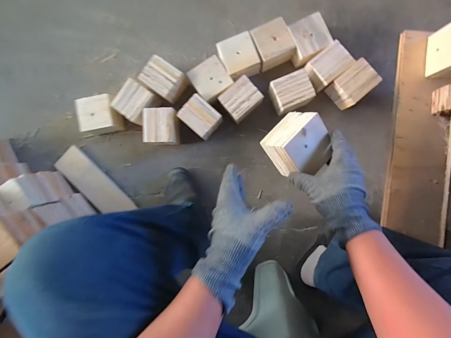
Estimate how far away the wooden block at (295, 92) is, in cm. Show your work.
Edge pixels: (271, 100), (311, 83)
Physical span ≈ 12.1 cm
Span in the image = √((311 − 271)² + (100 − 83)²) = 43 px
Focal length ≈ 270 px
Distance = focal length × physical span ÷ span in the image = 270 × 12.1 ÷ 43 = 76.0 cm
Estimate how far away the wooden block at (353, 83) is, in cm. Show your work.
Edge pixels: (333, 102), (372, 67)
Physical span ≈ 14.3 cm
Span in the image = √((372 − 333)² + (102 − 67)²) = 52 px
Distance = focal length × physical span ÷ span in the image = 270 × 14.3 ÷ 52 = 74.2 cm
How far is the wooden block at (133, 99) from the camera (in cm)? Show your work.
Edge pixels: (125, 82), (158, 106)
Physical span ≈ 11.9 cm
Span in the image = √((158 − 125)² + (106 − 82)²) = 41 px
Distance = focal length × physical span ÷ span in the image = 270 × 11.9 ÷ 41 = 78.4 cm
